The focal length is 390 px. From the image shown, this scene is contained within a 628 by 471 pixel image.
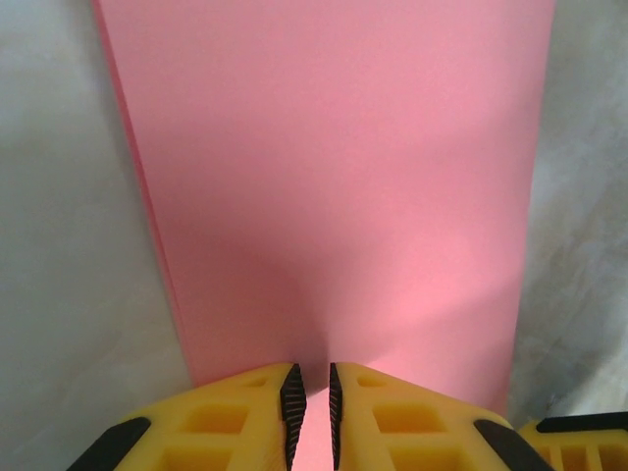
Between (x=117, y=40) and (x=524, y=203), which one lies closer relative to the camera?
(x=117, y=40)

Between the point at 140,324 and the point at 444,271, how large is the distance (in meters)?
0.080

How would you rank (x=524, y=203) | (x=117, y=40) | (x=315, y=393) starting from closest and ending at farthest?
(x=117, y=40) < (x=315, y=393) < (x=524, y=203)

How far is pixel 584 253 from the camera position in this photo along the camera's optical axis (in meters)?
0.145

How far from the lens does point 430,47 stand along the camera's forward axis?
0.294 feet

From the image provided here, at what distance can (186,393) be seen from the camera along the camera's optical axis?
73mm

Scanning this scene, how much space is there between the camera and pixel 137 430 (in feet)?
0.199

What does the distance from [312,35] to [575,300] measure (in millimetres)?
144

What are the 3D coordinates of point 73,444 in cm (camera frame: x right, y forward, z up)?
(-4.4, 7.2, -3.9)

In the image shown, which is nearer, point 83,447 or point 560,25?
point 83,447

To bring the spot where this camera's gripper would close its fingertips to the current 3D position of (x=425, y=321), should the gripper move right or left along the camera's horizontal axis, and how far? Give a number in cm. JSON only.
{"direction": "right", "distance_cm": 3.3}

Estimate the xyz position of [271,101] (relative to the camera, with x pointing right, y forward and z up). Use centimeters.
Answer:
(-0.7, 7.5, 2.7)

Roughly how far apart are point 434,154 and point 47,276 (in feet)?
0.287

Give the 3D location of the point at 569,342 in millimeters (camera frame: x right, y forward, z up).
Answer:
(107, 156, -43)

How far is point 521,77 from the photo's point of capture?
107mm

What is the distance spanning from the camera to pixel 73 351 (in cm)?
6.8

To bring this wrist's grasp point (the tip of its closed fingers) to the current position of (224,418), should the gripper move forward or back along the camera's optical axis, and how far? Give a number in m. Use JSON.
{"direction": "back", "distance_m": 0.022}

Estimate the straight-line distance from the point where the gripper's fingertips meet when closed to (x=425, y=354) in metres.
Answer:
0.040

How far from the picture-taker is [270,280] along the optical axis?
0.084m

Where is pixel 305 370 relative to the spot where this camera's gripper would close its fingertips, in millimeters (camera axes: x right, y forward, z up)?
(-1, 1, 2)

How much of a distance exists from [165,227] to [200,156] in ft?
0.048

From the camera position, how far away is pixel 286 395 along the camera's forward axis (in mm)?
79

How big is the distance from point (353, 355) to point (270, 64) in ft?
0.236

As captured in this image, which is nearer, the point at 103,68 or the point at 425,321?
the point at 103,68

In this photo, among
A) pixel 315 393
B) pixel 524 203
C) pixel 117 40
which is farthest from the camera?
pixel 524 203

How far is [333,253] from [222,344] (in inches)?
1.25

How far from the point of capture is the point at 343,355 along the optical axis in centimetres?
9.9
